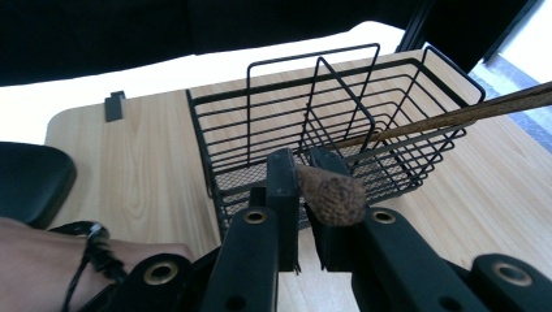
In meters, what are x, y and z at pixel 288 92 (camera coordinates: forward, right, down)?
(0.409, 0.019, -0.090)

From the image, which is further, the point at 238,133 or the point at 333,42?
the point at 333,42

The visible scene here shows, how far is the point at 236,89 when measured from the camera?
0.410 m

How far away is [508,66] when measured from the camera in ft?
4.802

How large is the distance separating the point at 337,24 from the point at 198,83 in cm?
69.5

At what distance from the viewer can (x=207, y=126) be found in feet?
1.190

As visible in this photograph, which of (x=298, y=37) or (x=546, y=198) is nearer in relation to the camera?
(x=546, y=198)

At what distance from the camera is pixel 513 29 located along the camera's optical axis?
142.1 cm

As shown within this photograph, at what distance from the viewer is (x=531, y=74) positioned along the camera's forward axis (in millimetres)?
1386

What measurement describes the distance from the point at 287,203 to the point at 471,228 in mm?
299

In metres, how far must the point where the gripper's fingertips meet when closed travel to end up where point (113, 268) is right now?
0.103

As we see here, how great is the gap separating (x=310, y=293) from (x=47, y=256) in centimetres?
19.6

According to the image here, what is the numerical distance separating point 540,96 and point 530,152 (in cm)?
25.8

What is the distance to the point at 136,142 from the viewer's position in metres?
0.338

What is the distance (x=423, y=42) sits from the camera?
1.317 m

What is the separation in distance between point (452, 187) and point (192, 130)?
1.039 ft

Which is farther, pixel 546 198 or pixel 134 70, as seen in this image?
pixel 134 70

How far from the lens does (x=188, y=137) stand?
0.347 meters

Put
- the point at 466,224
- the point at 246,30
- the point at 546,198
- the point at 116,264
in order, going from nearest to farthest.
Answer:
the point at 116,264
the point at 466,224
the point at 546,198
the point at 246,30

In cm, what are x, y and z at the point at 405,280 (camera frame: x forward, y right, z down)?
(5.1, 2.3, 2.2)

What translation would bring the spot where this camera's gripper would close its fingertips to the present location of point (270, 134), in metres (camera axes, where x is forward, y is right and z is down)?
(0.243, -0.015, -0.033)

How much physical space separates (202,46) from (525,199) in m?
1.105

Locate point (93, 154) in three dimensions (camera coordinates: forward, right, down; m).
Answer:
(0.324, -0.210, -0.002)

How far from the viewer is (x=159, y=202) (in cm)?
29.3

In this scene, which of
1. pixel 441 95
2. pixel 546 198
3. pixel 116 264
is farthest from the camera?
pixel 441 95

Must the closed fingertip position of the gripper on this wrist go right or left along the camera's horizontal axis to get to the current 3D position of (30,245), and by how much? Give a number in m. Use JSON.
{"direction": "left", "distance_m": 0.167}

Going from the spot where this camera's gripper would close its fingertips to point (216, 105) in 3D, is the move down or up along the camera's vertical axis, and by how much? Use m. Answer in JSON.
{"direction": "up", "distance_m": 0.074}
